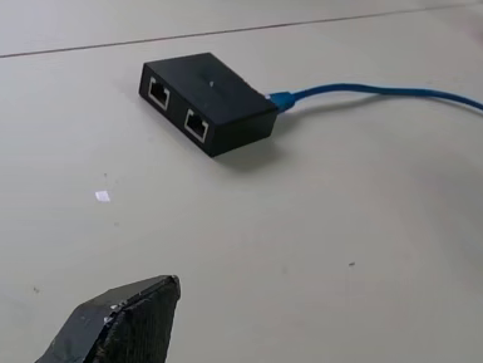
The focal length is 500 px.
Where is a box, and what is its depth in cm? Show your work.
Position in the image: (208, 102)
Edge pixels: (158, 60), (254, 141)
Apparent span = √((254 - 158)² + (141 - 60)²) = 126 px
True span ≈ 6.3 cm
Depth = focal length × true span / apparent span = 500 × 6.3 / 126 = 25.0 cm
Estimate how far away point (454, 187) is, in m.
0.306
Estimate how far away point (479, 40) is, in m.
0.527
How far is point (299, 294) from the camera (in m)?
0.204
